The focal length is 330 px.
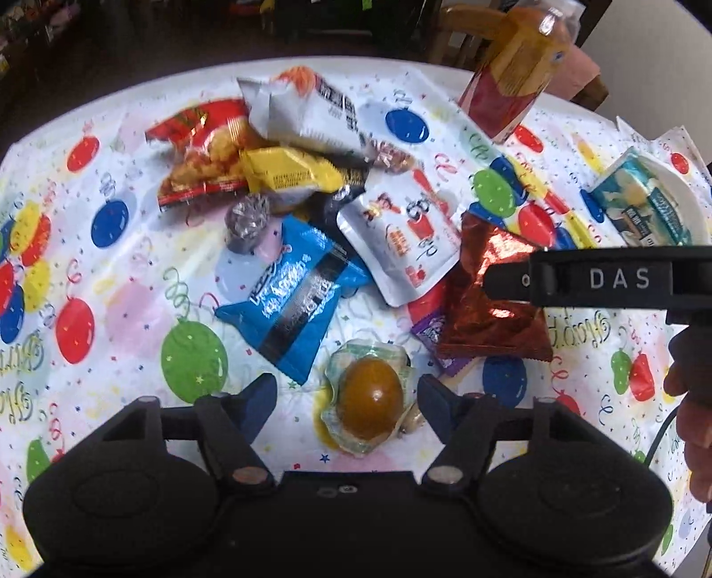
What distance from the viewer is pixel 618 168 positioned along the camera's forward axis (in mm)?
249

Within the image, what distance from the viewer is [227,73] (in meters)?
0.277

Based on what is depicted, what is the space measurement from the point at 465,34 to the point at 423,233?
60.7 cm

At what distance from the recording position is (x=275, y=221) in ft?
0.754

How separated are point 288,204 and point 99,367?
172 millimetres

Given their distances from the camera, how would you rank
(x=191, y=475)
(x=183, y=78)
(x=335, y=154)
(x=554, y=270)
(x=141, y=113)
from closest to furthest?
(x=191, y=475)
(x=554, y=270)
(x=335, y=154)
(x=141, y=113)
(x=183, y=78)

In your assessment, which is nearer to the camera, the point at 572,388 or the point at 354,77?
the point at 572,388

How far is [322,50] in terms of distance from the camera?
1.366m

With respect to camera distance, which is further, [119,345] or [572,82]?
[572,82]

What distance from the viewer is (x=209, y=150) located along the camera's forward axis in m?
0.182

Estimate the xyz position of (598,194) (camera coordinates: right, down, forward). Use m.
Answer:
(0.291, -0.126, 0.291)

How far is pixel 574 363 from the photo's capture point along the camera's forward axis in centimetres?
22.8

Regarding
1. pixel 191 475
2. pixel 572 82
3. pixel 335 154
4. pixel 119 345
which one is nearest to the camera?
pixel 191 475

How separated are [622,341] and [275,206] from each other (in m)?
0.330

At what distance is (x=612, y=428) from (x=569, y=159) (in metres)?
0.313

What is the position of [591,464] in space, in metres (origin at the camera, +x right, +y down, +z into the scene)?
(0.054, 0.036, 0.053)

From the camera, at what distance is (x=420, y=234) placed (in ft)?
0.638

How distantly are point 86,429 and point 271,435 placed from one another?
135 millimetres

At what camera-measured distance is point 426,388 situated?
0.132 meters

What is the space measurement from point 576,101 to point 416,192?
72.3 cm

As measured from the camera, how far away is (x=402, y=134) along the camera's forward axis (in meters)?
0.275

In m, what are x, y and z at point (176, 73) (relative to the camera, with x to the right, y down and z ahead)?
(-0.886, -1.176, 1.222)

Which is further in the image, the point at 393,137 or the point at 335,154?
the point at 393,137
